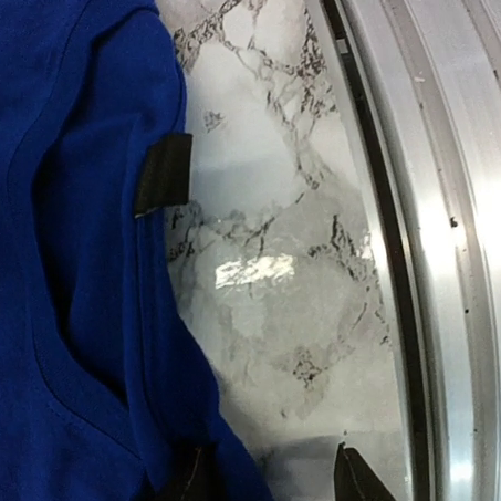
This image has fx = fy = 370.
What's the z-distance of the blue cloth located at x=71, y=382 from the camera? A rough figure will do.
About 4 inches from the camera.

Does the blue cloth lie left or right of the jaws?
Pretty sure it's left.

